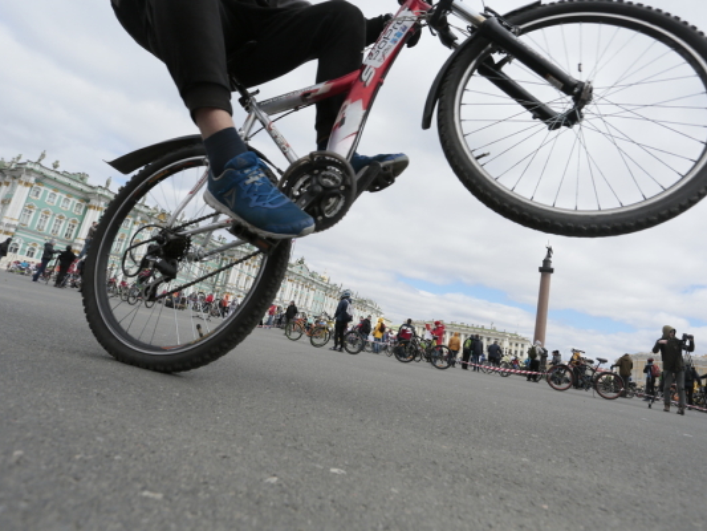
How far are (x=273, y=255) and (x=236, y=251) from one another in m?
0.26

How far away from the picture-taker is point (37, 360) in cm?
133

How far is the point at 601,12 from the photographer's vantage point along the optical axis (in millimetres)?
1658

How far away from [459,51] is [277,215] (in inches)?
43.0

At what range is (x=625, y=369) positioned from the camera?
11.9 metres

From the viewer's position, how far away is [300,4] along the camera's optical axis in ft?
6.00

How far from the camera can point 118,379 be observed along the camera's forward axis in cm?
132

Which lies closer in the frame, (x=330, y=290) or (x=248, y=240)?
(x=248, y=240)

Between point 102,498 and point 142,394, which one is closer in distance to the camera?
point 102,498

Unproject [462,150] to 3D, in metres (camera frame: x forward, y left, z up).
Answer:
(1.71, -0.43, 0.45)

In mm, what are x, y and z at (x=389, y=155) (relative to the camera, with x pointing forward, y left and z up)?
(1760, -146, 442)

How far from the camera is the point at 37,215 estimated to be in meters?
56.8

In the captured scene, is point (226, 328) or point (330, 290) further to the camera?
point (330, 290)

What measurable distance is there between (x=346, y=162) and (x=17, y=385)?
1.08 metres

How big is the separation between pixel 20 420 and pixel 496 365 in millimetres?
19414

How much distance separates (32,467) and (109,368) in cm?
97

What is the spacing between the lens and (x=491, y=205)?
5.45 ft

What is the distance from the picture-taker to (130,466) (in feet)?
2.19

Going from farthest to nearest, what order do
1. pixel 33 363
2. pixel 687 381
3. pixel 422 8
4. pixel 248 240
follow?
pixel 687 381, pixel 422 8, pixel 248 240, pixel 33 363

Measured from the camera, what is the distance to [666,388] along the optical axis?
7.75 metres

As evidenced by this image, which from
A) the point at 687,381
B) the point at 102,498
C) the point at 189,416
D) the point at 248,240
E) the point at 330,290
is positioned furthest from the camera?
the point at 330,290

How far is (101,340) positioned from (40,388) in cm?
90

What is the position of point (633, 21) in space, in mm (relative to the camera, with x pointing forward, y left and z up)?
(1632, -1067, 928)
